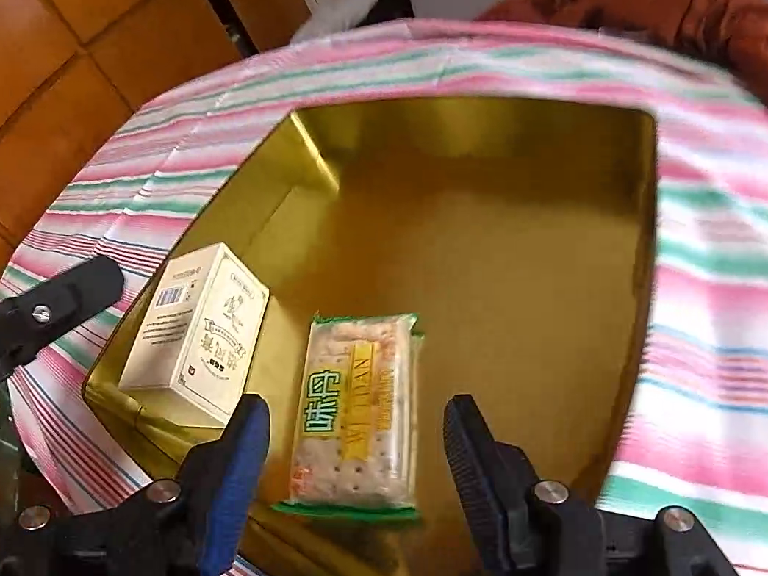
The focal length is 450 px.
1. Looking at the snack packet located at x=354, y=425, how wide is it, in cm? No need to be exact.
5 centimetres
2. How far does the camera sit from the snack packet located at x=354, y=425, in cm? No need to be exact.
19 centimetres
